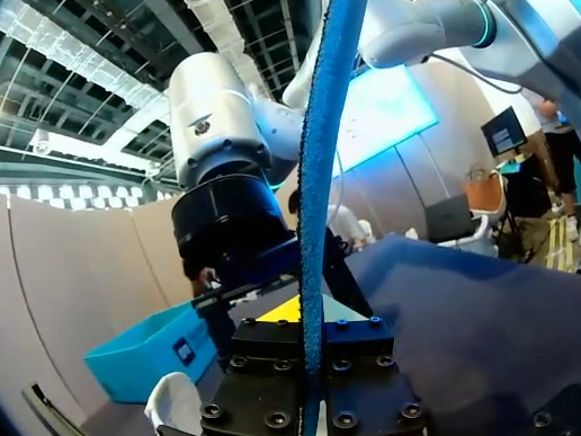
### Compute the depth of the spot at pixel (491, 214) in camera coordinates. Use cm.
I'd estimate 116 centimetres.

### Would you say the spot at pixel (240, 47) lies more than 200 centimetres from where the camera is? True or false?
True

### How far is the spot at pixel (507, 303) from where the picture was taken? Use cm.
20 centimetres from the camera.

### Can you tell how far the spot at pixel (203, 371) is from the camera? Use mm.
I'd estimate 441 millimetres.

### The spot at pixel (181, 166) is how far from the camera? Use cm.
The depth is 19 centimetres.

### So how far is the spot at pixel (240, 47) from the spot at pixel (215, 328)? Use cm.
Around 539 centimetres, point to point.

